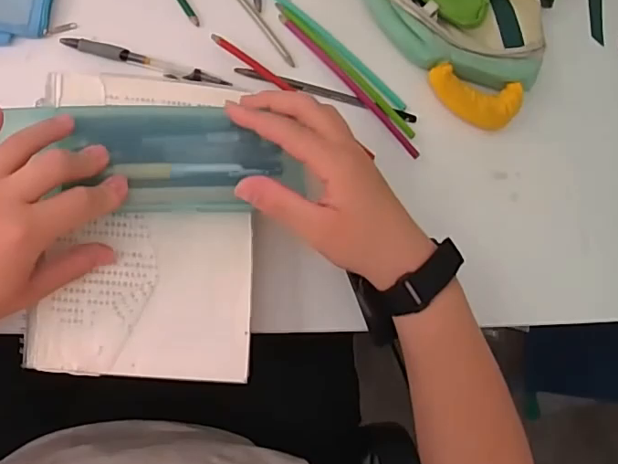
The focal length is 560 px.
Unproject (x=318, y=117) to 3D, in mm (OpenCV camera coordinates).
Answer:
(10, -77, 386)

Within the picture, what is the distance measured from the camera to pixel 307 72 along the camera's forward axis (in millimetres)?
483

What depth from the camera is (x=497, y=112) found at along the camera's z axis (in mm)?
529

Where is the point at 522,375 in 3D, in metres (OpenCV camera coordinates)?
(0.620, 0.353, 1.447)

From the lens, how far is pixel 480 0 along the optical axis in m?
0.541

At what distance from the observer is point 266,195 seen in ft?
1.195

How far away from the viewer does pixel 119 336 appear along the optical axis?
0.346 m

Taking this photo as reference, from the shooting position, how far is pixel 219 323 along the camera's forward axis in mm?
371

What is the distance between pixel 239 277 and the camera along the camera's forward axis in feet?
1.258

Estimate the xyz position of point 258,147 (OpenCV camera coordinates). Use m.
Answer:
(-0.034, -0.058, 0.391)

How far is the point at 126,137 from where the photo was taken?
0.359 meters

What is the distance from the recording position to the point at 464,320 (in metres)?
0.395
